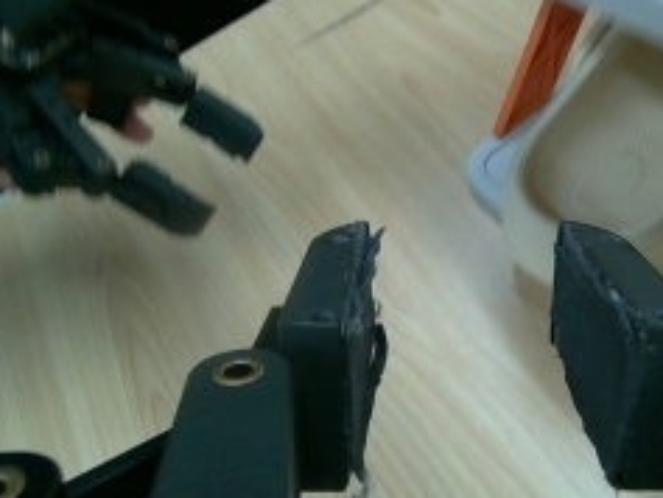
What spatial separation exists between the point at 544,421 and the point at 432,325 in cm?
7.0

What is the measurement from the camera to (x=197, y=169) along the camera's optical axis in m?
0.417

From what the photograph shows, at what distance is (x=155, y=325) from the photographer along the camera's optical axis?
35.6cm

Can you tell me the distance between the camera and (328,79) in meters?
0.422

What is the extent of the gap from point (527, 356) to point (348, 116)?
0.201m

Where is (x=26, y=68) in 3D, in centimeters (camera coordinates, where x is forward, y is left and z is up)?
(26.6, 12.3, 7.4)

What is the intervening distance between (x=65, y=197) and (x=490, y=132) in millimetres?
294

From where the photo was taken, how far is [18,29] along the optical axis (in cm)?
25.1

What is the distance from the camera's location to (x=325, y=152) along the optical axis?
0.385m

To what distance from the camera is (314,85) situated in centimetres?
42.3

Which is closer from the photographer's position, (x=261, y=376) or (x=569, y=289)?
(x=261, y=376)

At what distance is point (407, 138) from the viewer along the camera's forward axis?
14.49 inches

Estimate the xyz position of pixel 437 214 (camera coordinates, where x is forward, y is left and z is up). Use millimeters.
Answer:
(330, -59, 19)

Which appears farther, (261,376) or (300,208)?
(300,208)

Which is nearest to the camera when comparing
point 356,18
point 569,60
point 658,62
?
point 658,62

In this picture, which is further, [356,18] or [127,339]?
[356,18]

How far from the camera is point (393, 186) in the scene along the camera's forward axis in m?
0.352

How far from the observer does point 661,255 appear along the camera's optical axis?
0.706 ft

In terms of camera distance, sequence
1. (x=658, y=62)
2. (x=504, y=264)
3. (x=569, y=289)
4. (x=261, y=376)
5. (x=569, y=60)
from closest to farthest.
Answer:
(x=261, y=376)
(x=569, y=289)
(x=658, y=62)
(x=504, y=264)
(x=569, y=60)

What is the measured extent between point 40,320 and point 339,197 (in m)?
0.194

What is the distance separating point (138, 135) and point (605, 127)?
0.239 meters

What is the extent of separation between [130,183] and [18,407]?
0.170m

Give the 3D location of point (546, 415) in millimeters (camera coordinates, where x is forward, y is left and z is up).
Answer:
(253, -93, -72)
